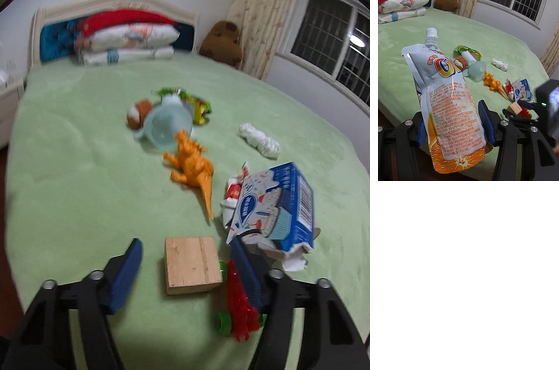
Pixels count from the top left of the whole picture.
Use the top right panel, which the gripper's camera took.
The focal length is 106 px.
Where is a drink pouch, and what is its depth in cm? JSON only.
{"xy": [449, 103], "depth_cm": 8.3}
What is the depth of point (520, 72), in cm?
51.0
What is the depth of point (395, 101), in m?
0.25
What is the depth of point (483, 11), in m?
1.97
